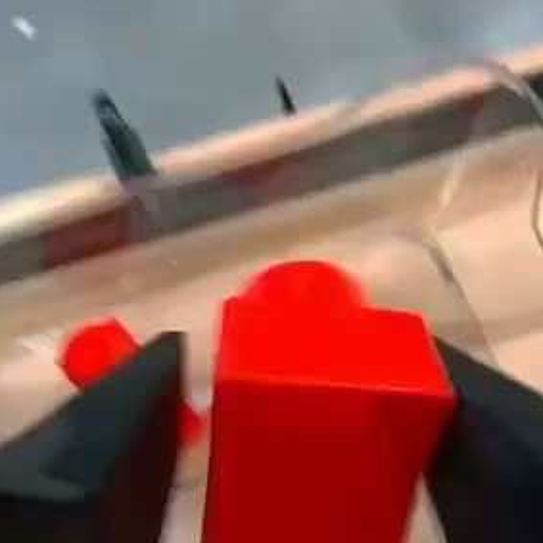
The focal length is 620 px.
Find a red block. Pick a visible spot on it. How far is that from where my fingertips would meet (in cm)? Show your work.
Where the fingertips would meet: at (299, 363), depth ~ 11.0 cm
Red block: at (317, 423), depth ~ 7.9 cm
Forward = object depth - fingertip depth = 7.9 - 11.0 = -3.1 cm
Right of the fingertips ~ -0.1 cm
Down from the fingertips ~ 0.2 cm
Total distance = sqrt(forward**2 + right**2 + down**2) = sqrt((-3.1)**2 + (-0.1)**2 + 0.2**2) = 3.1 cm
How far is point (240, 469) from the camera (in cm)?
8.2
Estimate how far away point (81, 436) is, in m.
0.068
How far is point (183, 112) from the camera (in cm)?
135.6
